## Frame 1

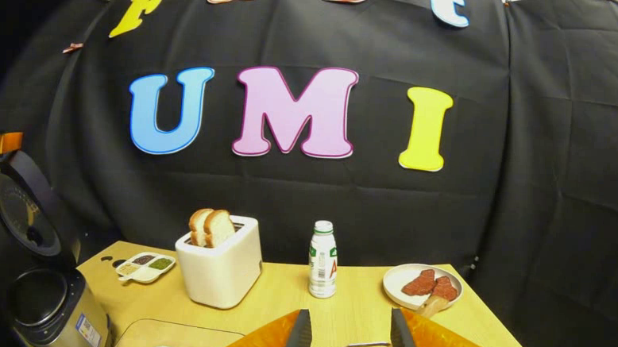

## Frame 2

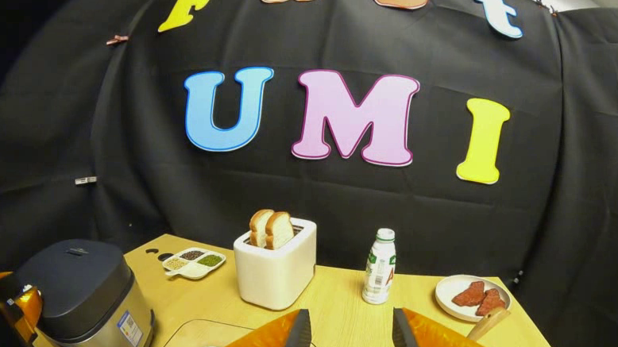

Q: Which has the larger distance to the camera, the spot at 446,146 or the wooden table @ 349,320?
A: The farther one is the spot at 446,146.
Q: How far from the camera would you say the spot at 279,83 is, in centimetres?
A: Somewhere near 75.4 cm.
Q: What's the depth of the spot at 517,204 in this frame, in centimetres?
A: Approximately 65.4 cm.
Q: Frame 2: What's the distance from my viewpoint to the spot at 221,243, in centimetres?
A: Somewhere near 83.0 cm.
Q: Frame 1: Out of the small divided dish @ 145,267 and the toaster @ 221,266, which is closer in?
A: The toaster is closest.
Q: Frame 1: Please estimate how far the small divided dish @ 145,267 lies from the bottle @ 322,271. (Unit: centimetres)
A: Close to 49.1 cm.
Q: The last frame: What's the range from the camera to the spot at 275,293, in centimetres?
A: 46.2 cm from the camera.
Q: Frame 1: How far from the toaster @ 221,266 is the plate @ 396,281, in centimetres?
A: roughly 41.9 cm
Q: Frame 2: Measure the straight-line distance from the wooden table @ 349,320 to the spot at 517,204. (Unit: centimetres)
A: They're about 71.2 cm apart.
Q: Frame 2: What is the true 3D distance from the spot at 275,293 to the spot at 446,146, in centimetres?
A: ~65.8 cm
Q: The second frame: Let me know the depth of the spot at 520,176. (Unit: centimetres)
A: It's about 64.6 cm away.
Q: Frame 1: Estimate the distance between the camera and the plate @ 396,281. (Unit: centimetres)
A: I'd say 55.4 cm.
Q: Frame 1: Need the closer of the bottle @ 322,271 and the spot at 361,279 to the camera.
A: The bottle @ 322,271 is nearer the lens.
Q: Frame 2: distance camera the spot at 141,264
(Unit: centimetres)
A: Roughly 58.0 cm.
